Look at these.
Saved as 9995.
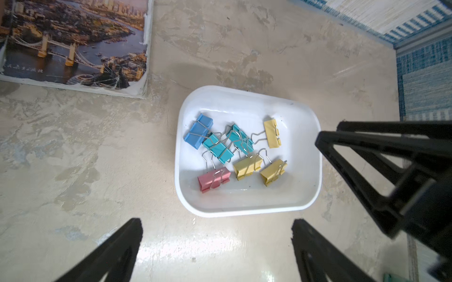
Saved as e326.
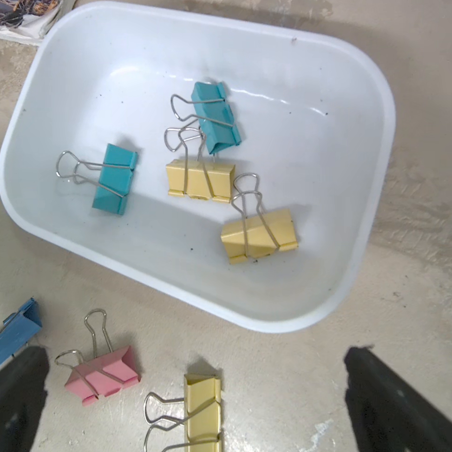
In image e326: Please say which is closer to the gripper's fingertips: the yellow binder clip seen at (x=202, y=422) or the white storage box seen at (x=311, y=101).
yellow binder clip
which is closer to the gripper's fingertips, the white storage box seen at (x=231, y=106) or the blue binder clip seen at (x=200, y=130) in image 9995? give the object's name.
blue binder clip
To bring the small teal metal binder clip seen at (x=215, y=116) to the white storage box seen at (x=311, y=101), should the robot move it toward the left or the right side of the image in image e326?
right
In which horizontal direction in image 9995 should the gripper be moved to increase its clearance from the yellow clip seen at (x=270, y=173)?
left
